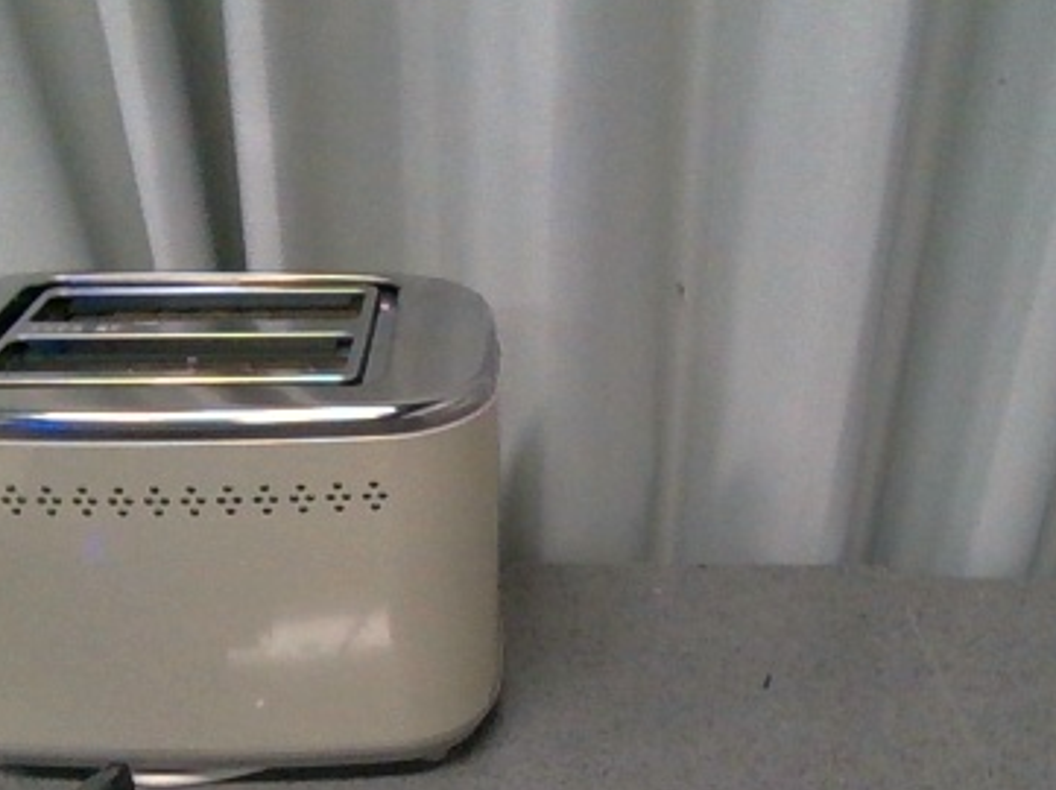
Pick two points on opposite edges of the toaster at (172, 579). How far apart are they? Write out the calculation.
Actual size ≈ 22.4 cm
Edge pixels: (172, 276), (172, 779)
Size in the image = 779 − 276 = 503 px
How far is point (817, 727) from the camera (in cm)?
54.4
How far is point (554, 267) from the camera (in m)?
0.591
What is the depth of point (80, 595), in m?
0.452
